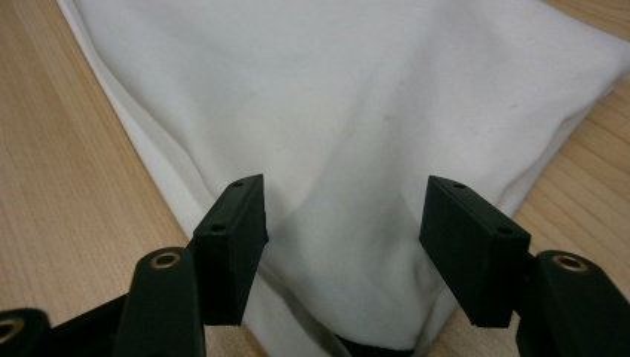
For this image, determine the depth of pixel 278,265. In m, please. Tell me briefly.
Pixel 278,265 sits about 0.091 m away.

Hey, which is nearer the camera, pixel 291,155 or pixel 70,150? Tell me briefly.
Pixel 291,155, I think.

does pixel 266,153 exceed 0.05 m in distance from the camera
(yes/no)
yes

